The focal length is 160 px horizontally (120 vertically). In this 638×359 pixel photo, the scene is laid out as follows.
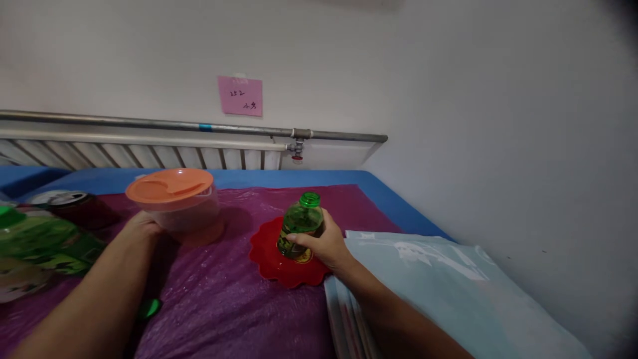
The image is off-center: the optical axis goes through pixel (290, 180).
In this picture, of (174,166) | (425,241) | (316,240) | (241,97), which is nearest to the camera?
(316,240)

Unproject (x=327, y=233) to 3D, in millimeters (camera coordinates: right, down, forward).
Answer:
(61, 117, 261)

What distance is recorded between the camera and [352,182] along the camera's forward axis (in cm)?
69.4

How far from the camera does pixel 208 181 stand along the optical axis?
27.8 cm

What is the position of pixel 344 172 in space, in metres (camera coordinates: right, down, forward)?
(0.280, -0.060, 0.809)

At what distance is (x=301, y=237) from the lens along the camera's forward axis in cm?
24.2

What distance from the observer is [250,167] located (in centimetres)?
74.5

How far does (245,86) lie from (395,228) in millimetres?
767

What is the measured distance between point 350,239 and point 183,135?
2.307ft

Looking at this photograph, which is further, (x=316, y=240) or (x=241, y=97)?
(x=241, y=97)

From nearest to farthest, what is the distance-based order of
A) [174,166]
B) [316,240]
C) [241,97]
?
[316,240] → [241,97] → [174,166]

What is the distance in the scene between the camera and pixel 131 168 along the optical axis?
69.7 centimetres

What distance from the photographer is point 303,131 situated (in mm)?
611

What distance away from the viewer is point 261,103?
22.79 inches

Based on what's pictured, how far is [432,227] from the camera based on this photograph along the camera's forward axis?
1.528 feet

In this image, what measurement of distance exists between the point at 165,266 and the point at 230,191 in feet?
1.009

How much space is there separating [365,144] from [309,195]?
0.690m

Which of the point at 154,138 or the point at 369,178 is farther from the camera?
the point at 369,178

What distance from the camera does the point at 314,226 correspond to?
25.1 cm

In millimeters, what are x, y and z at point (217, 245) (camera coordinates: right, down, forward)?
(-171, 200, 370)

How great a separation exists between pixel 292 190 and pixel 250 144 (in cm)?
30.5

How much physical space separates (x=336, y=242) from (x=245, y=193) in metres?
0.374
